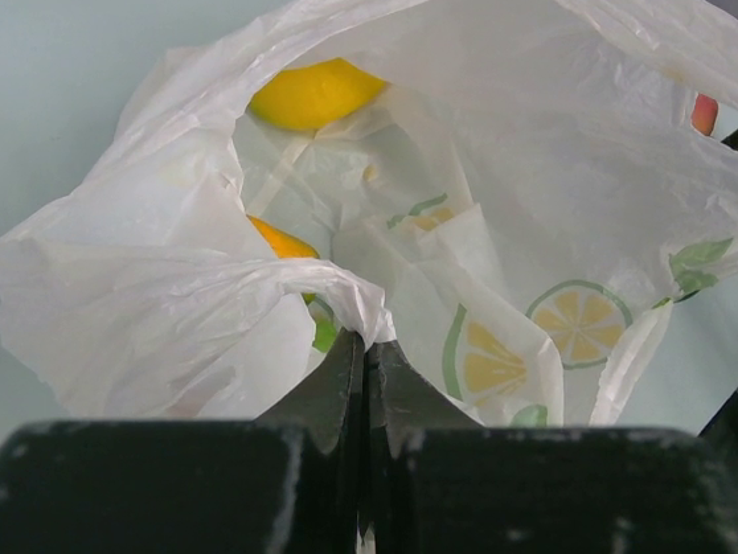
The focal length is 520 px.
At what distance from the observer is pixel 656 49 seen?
213 millimetres

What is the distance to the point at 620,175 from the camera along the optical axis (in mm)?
308

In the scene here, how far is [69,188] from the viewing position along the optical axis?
0.319m

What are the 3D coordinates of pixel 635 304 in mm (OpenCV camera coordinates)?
(160, 16, 310)

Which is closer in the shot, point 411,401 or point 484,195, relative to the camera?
point 411,401

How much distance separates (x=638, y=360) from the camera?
0.954 feet

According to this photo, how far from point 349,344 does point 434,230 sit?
0.743 feet

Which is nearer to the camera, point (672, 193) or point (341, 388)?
point (341, 388)

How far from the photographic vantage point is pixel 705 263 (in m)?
0.277

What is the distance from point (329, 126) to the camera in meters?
0.400

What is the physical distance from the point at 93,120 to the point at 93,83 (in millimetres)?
26

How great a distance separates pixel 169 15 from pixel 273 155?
12.2 centimetres

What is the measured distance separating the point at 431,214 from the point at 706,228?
0.174 meters

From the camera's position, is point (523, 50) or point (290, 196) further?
point (290, 196)

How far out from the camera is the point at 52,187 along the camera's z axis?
1.035 ft

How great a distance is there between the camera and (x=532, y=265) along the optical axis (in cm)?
35.0

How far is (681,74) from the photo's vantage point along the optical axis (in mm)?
213

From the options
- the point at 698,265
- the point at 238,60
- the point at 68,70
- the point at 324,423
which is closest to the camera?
the point at 324,423

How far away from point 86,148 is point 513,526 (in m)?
0.365

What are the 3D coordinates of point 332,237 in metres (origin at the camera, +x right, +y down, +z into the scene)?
(-0.028, -0.031, 0.385)

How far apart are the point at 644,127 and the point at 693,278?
0.292 feet

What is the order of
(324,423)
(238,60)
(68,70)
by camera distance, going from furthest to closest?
(68,70)
(238,60)
(324,423)

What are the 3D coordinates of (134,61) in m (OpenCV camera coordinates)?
(-0.162, -0.148, 0.350)
